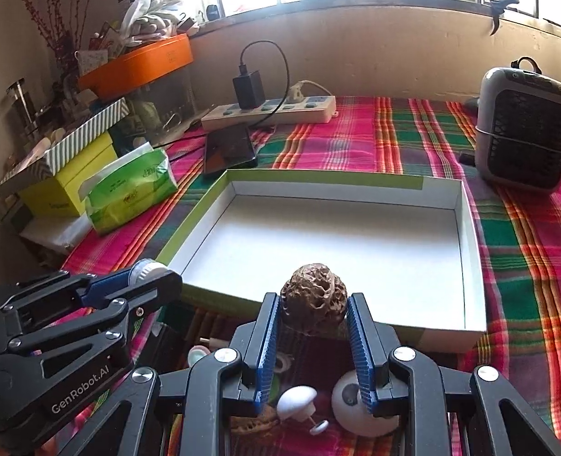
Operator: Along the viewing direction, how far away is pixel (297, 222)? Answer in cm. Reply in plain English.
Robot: Estimated at 26.5 cm.
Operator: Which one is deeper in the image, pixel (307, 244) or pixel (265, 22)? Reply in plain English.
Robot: That would be pixel (265, 22).
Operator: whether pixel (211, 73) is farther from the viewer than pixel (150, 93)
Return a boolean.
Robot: True
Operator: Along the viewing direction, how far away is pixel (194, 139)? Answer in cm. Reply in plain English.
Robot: 51.0 cm or so.
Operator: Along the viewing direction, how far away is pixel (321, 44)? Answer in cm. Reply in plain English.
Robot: The depth is 48.7 cm.
